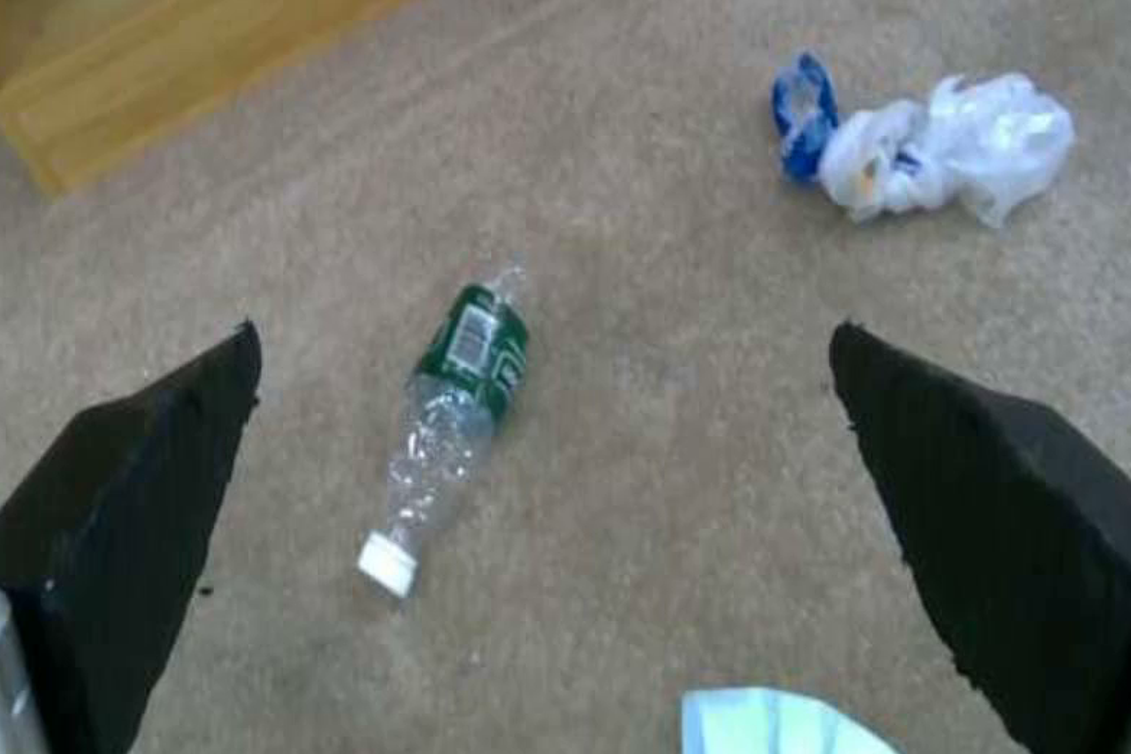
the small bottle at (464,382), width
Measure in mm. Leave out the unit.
50
